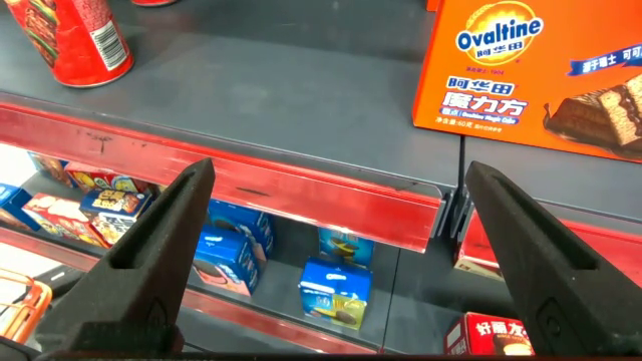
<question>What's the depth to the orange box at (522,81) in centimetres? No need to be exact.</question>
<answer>approx. 19 cm</answer>
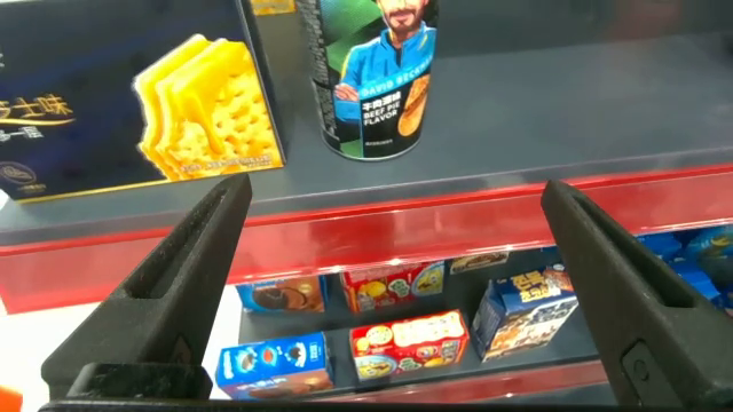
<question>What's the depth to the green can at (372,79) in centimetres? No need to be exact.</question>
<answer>approx. 19 cm</answer>
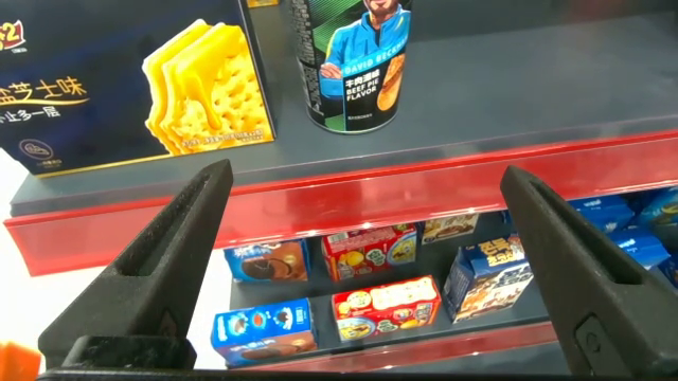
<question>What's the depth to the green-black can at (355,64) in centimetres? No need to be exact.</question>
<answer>approx. 19 cm</answer>
